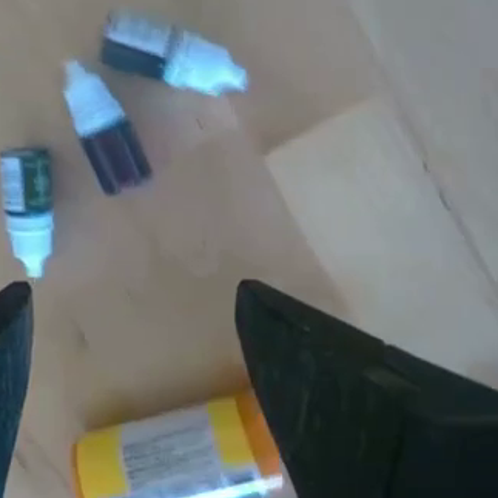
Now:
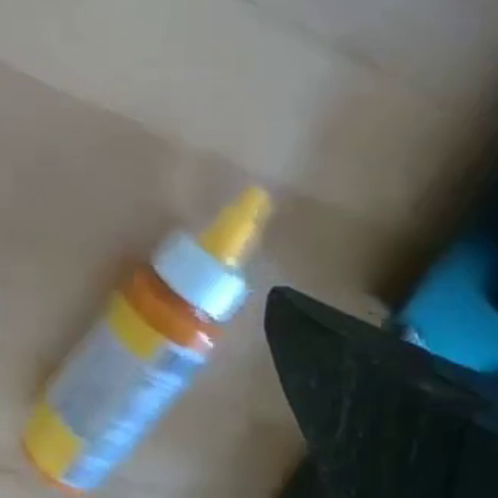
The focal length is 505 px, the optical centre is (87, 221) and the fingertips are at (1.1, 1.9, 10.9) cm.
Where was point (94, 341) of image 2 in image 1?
[190, 420]
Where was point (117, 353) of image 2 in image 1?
[204, 438]
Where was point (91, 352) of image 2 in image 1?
[184, 422]
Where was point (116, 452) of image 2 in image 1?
out of view
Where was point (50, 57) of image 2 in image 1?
[309, 203]
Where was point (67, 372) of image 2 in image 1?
[149, 421]
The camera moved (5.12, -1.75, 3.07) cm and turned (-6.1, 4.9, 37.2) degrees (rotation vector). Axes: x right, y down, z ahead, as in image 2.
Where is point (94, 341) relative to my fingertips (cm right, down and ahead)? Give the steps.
Same point in image 1: (190, 420)
Lens distortion: small
With the camera's turn undone = (190, 420) rotated by (6.1, -4.9, -37.2) degrees = (224, 277)
Shift in x = 224 - 94 = 130 px
Pixels from centre = 224 - 87 = 137 px
Depth = (focal length * move right - pixels from centre * move ahead) / shift = (505 * 5.12 - 137 * 3.07) / 130 = (2585.6 - 420.59) / 130 = 2165.01 / 130 = 16.7 cm
Right of the camera = (x - centre x) * depth / focal length = (94 - 87) * 16.7 / 505 = 0.2 cm
Down from the camera = (y - centre y) * depth / focal length = (341 - 221) * 16.7 / 505 = 4.0 cm
From the fingertips = (right, down, depth) - fingertips = (0.2, 4.0, 16.7) - (1.1, 1.9, 10.9) = (-0.9, 2.1, 5.8) cm
Between the fingers? no
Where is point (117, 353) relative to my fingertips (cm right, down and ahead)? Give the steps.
Same point in image 1: (204, 438)
Lens distortion: small
With the camera's turn undone = (204, 438) rotated by (6.1, -4.9, -37.2) degrees = (244, 282)
Shift in x = 244 - 117 = 127 px
Pixels from centre = 244 - 87 = 157 px
Depth = (focal length * move right - pixels from centre * move ahead) / shift = (505 * 5.12 - 157 * 3.07) / 127 = (2585.6 - 481.99) / 127 = 2103.61 / 127 = 16.6 cm
Right of the camera = (x - centre x) * depth / focal length = (117 - 87) * 16.6 / 505 = 1.0 cm
Down from the camera = (y - centre y) * depth / focal length = (353 - 221) * 16.6 / 505 = 4.3 cm
From the fingertips = (right, down, depth) - fingertips = (1.0, 4.3, 16.6) - (1.1, 1.9, 10.9) = (-0.1, 2.4, 5.7) cm
Between the fingers? no
